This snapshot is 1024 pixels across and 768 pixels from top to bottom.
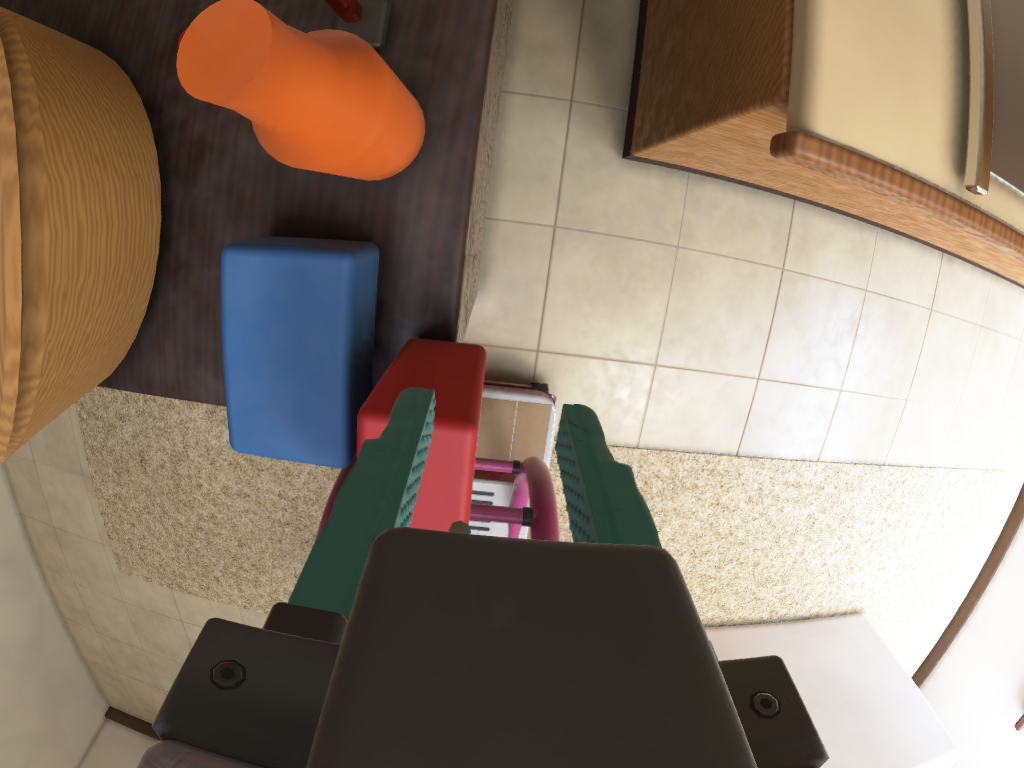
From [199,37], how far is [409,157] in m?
0.305

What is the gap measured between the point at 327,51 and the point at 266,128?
6.2cm

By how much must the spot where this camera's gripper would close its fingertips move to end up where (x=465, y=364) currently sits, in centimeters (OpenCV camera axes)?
(-3.9, -3.0, 31.5)

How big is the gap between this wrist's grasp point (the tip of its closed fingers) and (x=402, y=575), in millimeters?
126

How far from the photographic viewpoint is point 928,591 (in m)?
1.919

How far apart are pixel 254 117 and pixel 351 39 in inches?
4.27

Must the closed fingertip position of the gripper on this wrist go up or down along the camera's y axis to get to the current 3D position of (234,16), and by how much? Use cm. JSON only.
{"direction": "up", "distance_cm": 18.9}

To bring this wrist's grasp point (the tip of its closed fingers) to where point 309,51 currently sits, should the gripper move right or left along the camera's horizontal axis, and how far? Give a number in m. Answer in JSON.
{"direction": "left", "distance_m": 0.107}

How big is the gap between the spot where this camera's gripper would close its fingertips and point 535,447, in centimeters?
121.5

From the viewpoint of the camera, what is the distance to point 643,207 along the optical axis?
4.425ft

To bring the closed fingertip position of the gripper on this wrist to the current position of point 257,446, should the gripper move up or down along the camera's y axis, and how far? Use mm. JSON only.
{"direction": "down", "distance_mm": 53}

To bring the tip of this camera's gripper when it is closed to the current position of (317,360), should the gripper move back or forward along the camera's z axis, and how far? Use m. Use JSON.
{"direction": "forward", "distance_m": 0.286}

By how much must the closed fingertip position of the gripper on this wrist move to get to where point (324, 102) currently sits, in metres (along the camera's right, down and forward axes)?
(-0.109, -0.183, 0.100)

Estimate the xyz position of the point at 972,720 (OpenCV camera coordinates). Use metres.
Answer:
(2.625, 1.918, 1.626)

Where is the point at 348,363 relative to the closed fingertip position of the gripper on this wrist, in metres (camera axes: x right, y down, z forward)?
(-0.147, -0.031, 0.293)

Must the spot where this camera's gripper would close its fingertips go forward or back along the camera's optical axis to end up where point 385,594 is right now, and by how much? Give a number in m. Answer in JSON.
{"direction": "back", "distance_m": 0.129}

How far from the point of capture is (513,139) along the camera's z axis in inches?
50.55

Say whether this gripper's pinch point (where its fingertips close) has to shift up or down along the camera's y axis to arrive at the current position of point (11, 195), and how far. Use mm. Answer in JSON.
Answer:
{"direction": "up", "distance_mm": 152}

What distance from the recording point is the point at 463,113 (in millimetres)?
483

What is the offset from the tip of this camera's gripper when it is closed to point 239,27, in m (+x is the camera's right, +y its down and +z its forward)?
(-0.125, -0.182, 0.013)
